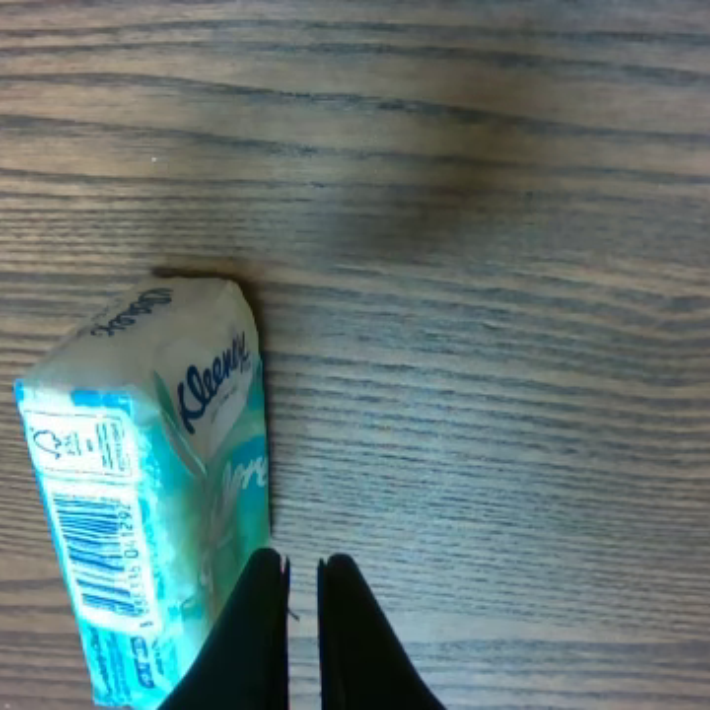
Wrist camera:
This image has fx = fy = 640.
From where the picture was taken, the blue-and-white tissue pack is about 0.094 metres away.
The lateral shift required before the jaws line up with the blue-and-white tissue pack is 0.026 metres left.
